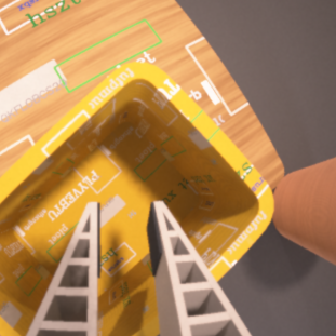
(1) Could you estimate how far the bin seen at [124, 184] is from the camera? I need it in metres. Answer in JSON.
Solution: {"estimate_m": 0.184}
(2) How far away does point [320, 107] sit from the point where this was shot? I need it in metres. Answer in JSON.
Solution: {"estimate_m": 0.223}
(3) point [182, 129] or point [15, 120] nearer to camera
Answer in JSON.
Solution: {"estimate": "point [182, 129]"}
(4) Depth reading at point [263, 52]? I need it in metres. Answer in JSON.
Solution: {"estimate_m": 0.215}
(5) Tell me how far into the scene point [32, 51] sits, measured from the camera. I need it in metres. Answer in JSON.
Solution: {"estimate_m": 0.179}
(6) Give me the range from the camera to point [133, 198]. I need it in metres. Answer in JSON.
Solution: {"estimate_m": 0.184}
